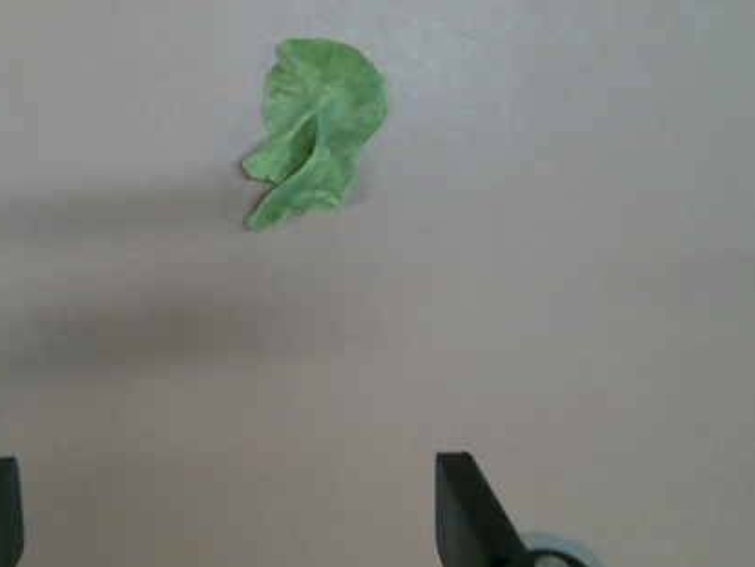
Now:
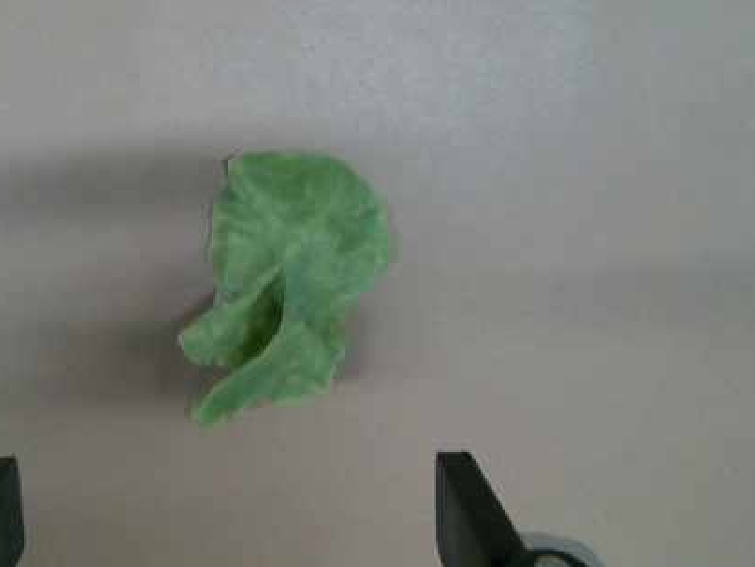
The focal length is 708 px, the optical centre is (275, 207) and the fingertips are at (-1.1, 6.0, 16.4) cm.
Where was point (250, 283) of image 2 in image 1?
[294, 122]
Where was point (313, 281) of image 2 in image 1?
[335, 123]
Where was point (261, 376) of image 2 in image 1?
[298, 188]
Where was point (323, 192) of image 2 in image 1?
[343, 65]
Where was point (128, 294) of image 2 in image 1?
[205, 137]
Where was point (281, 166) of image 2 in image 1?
[315, 47]
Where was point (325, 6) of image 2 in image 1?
out of view
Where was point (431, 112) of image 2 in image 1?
[418, 16]
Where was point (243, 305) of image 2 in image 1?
[289, 136]
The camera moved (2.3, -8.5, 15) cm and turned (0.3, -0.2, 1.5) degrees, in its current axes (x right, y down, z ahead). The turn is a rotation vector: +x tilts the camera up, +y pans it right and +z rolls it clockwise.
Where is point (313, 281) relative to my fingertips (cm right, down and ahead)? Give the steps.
Match in image 1: (335, 123)
Lens distortion: small
Without the rotation = (335, 123) rotated by (-0.3, 0.2, -1.5) degrees = (335, 125)
Parallax in y = 125 − 281 = -156 px
Pixels from centre = 125 − 207 = -82 px
Depth = (focal length × move down − pixels from centre × move ahead) / parallax = (708 × (-8.5) − (-82) × 15) / (-156) = (-6018 − (-1230)) / (-156) = -4788 / (-156) = 30.7 cm
Right of the camera = (x − centre x) × depth / focal length = (313 − 275) × 30.7 / 708 = 1.6 cm
Down from the camera = (y − centre y) × depth / focal length = (281 − 207) × 30.7 / 708 = 3.2 cm
Offset = (right, down, depth) − fingertips = (1.6, 3.2, 30.7) − (-1.1, 6.0, 16.4) = (2.7, -2.8, 14.3) cm
Between the fingers? no
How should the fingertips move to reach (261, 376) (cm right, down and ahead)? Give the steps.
Match in image 1: (298, 188)
Lens distortion: small
Without the rotation = (298, 188) rotated by (-0.3, 0.2, -1.5) degrees = (300, 191)
Parallax in y = 191 − 376 = -185 px
Pixels from centre = 191 − 207 = -16 px
Depth = (focal length × move down − pixels from centre × move ahead) / parallax = (708 × (-8.5) − (-16) × 15) / (-185) = (-6018 − (-240)) / (-185) = -5778 / (-185) = 31.2 cm
Right of the camera = (x − centre x) × depth / focal length = (261 − 275) × 31.2 / 708 = -0.6 cm
Down from the camera = (y − centre y) × depth / focal length = (376 − 207) × 31.2 / 708 = 7.4 cm
Offset = (right, down, depth) − fingertips = (-0.6, 7.4, 31.2) − (-1.1, 6.0, 16.4) = (0.5, 1.4, 14.8) cm
Between the fingers? no
